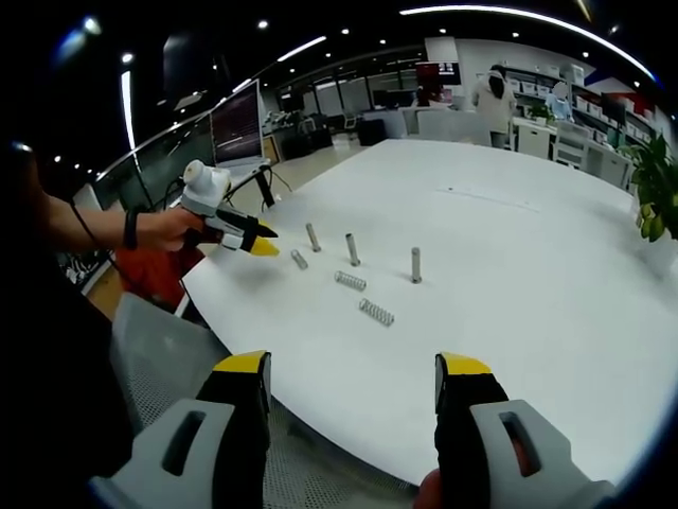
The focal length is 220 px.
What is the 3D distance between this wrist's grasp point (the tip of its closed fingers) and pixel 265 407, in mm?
65

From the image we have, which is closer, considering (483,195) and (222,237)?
(222,237)

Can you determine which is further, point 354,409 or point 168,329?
point 168,329

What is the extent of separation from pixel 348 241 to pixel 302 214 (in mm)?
266

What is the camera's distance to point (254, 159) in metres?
0.548

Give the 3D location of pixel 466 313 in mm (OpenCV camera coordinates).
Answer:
(156, 71, 260)

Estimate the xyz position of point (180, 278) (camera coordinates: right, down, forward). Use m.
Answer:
(-0.658, 0.075, 0.702)

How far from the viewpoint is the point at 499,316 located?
0.241 m

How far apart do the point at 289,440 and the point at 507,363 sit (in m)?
0.265

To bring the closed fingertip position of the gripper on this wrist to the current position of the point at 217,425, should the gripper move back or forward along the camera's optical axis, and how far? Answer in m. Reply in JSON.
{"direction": "back", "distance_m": 0.080}

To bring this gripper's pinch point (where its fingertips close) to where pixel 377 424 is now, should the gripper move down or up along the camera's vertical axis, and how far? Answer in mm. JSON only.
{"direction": "down", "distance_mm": 108}

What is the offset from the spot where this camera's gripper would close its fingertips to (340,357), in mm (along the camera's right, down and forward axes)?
(-13, 58, 129)

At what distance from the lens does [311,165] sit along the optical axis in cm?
381.7

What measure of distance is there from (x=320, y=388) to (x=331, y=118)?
5.901 metres

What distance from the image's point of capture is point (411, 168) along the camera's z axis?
696 millimetres

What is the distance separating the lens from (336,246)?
431 millimetres

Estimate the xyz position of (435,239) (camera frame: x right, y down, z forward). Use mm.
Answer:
(161, -37, 388)

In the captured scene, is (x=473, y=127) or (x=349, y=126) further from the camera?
(x=349, y=126)

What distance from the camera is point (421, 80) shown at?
2.301 metres

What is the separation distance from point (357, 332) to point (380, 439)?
0.140 m

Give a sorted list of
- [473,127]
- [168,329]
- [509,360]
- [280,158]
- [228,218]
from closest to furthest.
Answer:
[509,360] < [168,329] < [228,218] < [473,127] < [280,158]

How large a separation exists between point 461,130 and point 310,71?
212.17 inches

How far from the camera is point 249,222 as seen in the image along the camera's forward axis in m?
0.359

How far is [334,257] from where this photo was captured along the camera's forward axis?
408 millimetres

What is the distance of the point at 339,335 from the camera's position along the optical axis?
0.916 feet

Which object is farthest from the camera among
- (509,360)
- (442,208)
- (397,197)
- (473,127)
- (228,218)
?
(473,127)

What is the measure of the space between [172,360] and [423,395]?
1.007ft
